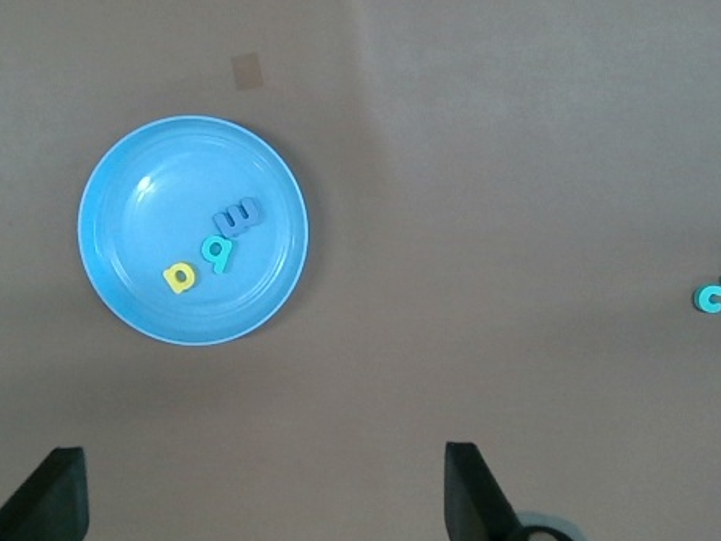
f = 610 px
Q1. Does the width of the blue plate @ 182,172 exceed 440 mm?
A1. no

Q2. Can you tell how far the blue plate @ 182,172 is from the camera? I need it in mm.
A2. 533

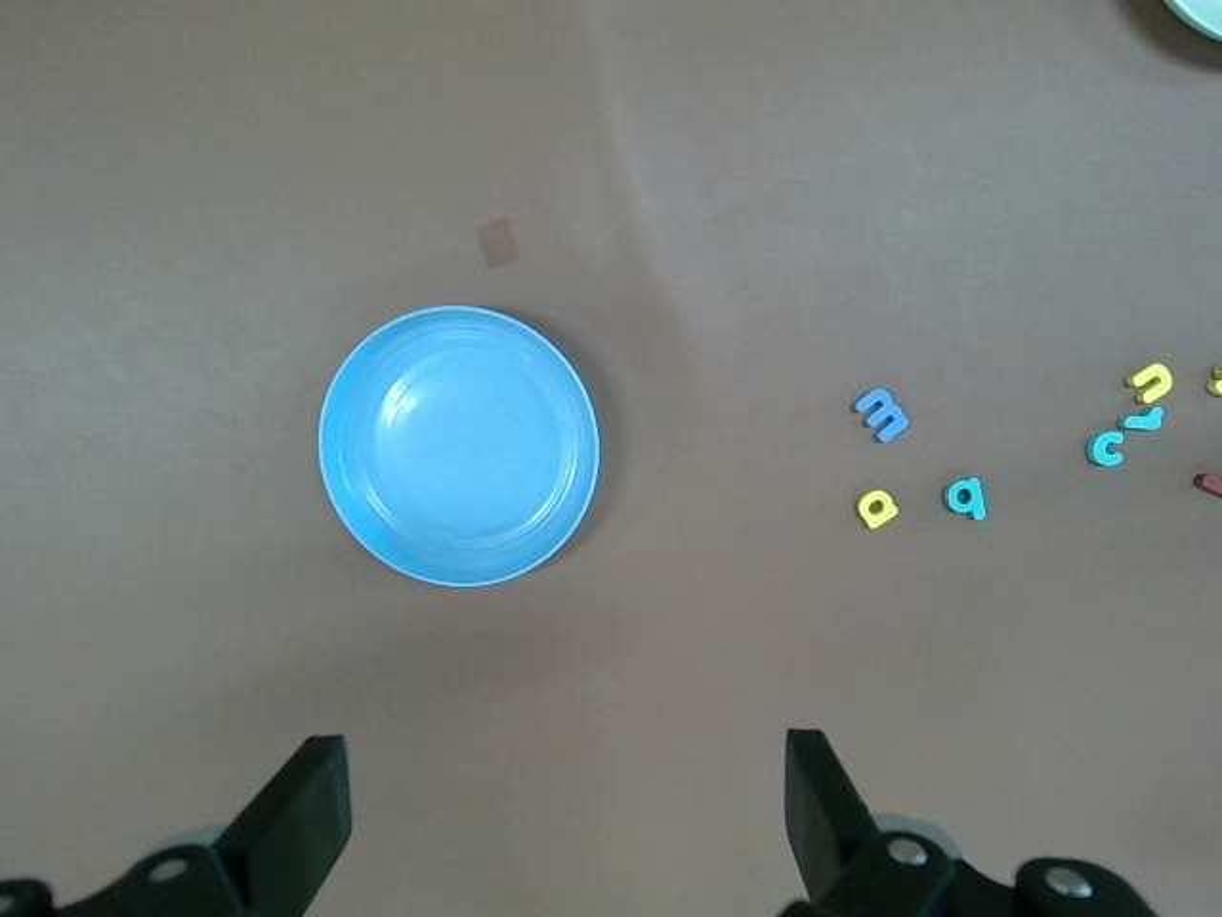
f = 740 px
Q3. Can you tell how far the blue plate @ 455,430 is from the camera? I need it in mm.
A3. 535

